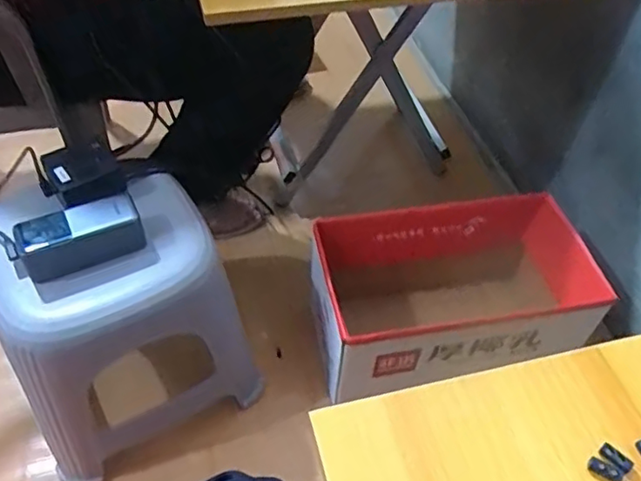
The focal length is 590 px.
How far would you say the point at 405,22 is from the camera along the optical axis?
0.921 m

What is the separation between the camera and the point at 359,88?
99.8 centimetres

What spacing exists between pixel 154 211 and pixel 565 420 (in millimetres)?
522

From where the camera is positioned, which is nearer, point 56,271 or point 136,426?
point 56,271

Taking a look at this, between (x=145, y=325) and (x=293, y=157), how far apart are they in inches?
26.40

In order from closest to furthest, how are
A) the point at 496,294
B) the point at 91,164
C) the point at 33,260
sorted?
the point at 33,260, the point at 91,164, the point at 496,294

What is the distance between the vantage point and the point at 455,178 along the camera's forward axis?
1.359m

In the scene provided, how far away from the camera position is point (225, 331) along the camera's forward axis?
724mm

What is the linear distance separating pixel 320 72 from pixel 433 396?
3.836 feet

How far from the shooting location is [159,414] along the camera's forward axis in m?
0.766

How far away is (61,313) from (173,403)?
0.213 m

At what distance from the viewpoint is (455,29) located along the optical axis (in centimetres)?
128.6

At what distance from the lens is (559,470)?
1.106 feet

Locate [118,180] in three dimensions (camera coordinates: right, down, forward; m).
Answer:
(-0.242, -0.072, 0.709)

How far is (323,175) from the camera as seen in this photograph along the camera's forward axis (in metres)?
1.367

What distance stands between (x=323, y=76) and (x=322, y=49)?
9.6 cm

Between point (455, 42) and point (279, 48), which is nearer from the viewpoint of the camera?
point (279, 48)

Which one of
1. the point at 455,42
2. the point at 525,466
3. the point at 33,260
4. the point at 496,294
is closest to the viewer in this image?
the point at 525,466

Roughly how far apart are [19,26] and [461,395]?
0.618 metres

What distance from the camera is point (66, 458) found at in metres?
0.690

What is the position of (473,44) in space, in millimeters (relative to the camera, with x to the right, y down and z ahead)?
(324, -414, 1253)

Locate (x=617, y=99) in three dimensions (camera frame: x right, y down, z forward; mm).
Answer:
(429, -204, 856)

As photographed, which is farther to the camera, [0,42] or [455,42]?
[455,42]
